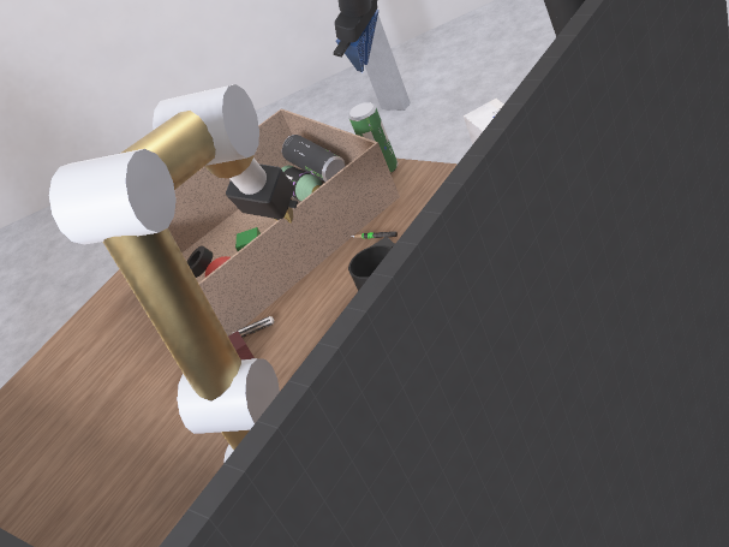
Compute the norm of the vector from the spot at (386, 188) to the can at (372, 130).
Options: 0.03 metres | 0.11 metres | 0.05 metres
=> 0.11 metres
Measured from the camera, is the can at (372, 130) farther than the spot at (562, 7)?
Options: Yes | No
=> Yes
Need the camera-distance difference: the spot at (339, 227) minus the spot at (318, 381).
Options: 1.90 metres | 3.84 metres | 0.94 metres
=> 0.94 metres
